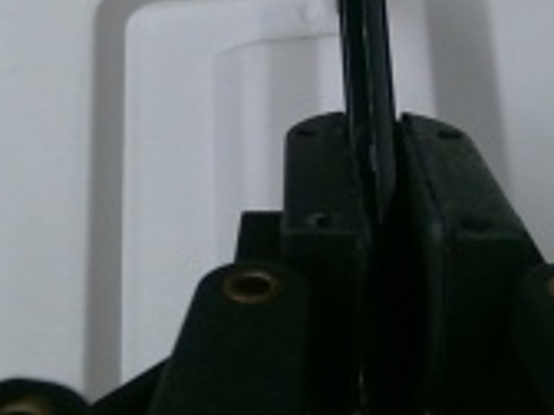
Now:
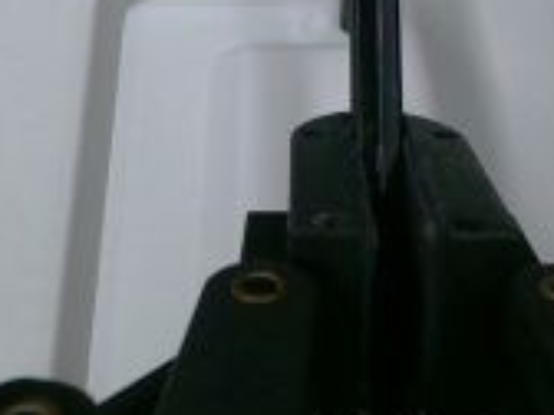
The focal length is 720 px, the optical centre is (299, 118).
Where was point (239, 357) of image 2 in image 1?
on the gripper
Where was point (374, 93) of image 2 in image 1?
moved
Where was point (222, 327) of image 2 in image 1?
on the gripper
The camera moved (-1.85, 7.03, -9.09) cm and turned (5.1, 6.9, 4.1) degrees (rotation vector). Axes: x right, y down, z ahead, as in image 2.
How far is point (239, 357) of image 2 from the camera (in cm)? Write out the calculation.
In image 1: it moves with the camera, so can't triangulate
Estimated depth ≈ 6.2 cm
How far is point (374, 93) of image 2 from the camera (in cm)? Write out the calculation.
In image 1: it moved, so can't triangulate
Estimated depth ≈ 10.0 cm
